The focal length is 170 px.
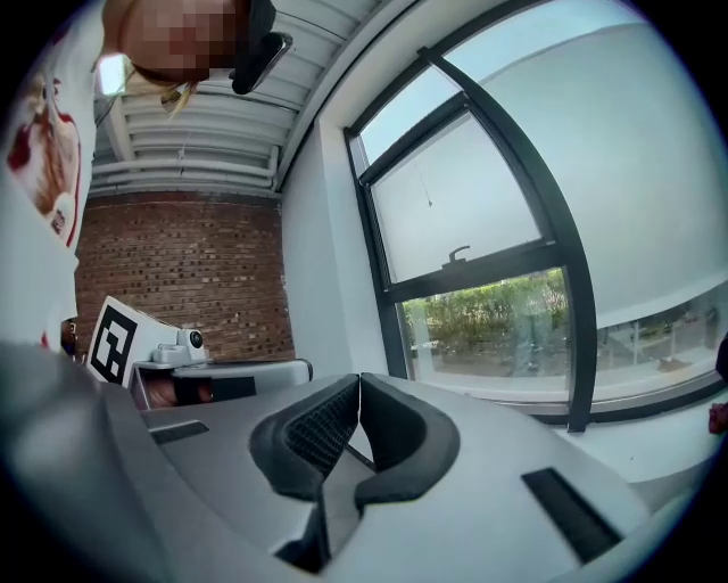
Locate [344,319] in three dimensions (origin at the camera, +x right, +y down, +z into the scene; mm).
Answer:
(-93, 175, 902)

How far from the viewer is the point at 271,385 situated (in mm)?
111

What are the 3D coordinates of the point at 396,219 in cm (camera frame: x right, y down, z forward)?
(21.4, -41.5, 100.9)

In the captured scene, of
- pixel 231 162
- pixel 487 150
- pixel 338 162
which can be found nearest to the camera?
pixel 487 150

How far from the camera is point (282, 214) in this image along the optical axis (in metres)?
1.892

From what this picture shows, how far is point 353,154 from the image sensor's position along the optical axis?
118.9 cm

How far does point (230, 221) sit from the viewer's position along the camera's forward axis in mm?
1559

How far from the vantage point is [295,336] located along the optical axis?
5.525ft

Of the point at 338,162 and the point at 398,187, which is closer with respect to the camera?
the point at 398,187

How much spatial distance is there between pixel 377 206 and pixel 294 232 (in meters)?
0.859

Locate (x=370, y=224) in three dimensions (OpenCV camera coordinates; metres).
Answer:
(0.057, -0.410, 1.105)

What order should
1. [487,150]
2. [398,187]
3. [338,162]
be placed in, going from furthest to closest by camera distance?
[338,162], [398,187], [487,150]

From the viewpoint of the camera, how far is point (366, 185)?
3.699 ft

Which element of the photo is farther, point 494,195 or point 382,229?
point 382,229

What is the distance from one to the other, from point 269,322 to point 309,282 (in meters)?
0.808

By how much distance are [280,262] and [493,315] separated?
6.489ft

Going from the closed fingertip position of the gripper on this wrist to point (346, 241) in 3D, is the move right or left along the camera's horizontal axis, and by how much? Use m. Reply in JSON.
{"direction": "left", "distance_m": 0.085}

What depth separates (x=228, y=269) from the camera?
1.484 metres

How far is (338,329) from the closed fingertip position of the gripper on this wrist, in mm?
879

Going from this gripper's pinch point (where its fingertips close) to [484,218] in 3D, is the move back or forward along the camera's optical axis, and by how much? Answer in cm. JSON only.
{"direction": "forward", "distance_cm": 51.5}

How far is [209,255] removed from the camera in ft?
4.547

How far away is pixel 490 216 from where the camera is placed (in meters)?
0.598

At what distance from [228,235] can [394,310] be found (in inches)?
72.12

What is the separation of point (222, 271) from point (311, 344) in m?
1.171

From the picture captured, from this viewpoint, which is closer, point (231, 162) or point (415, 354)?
point (415, 354)

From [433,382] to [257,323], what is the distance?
164.2 cm

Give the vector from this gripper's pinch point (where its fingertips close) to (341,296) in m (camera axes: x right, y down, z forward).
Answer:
(-0.099, 0.001, 0.805)
